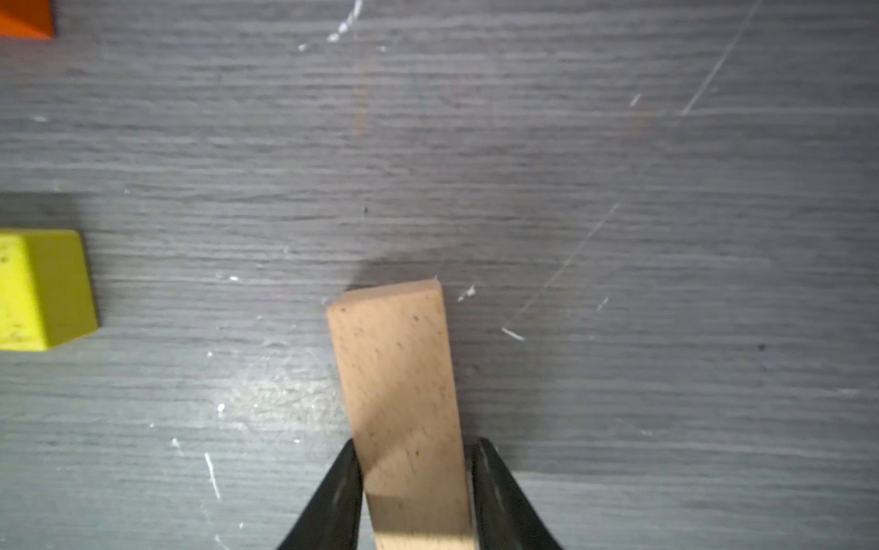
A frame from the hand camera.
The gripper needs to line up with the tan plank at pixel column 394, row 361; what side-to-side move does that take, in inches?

For the tan plank at pixel column 394, row 361: 0.3 inches left.

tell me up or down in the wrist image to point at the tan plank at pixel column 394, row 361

Camera frame says up.

